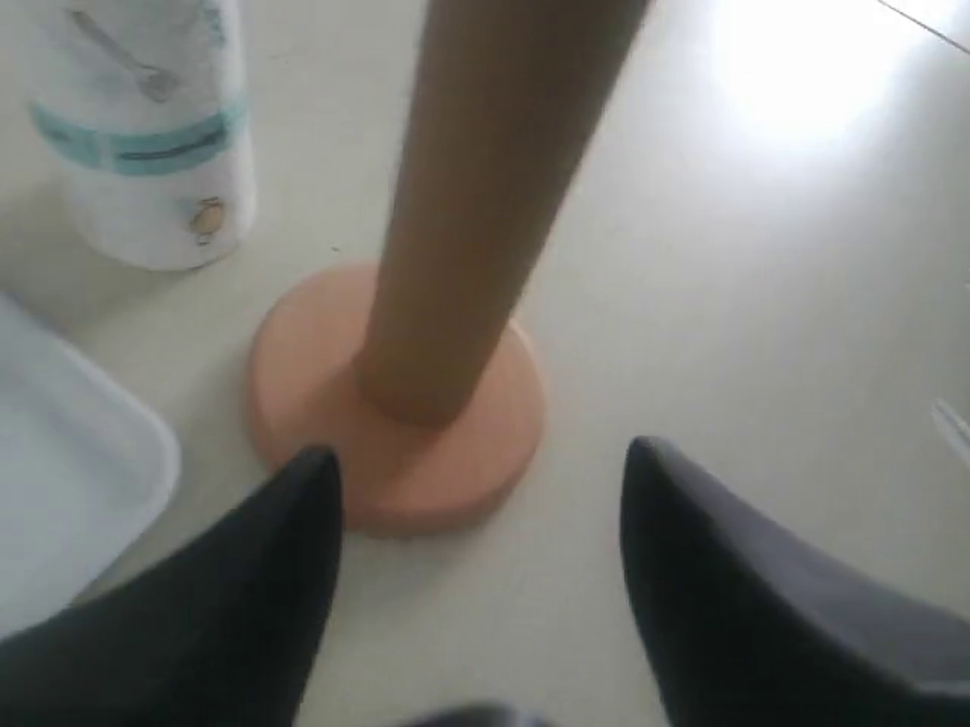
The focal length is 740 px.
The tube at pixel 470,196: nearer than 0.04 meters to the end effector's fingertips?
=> Nope.
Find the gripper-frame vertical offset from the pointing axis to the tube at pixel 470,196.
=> 0.036 meters up.
